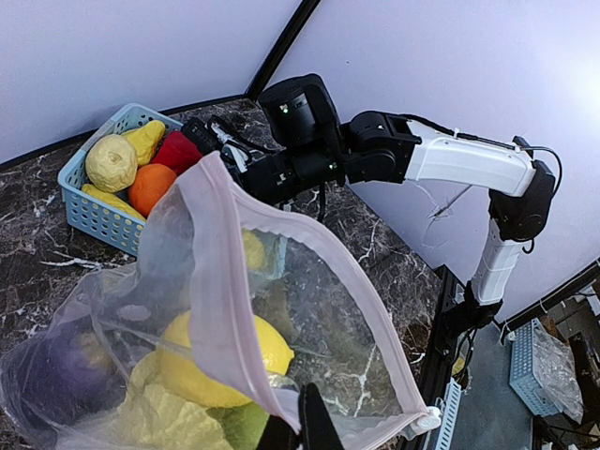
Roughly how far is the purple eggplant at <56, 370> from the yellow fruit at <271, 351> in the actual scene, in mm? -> 219mm
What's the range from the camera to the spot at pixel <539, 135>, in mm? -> 562mm
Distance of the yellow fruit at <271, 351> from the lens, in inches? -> 7in
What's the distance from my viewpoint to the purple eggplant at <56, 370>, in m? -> 0.22m
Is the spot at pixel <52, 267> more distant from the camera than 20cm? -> yep
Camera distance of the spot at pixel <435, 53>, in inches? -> 24in
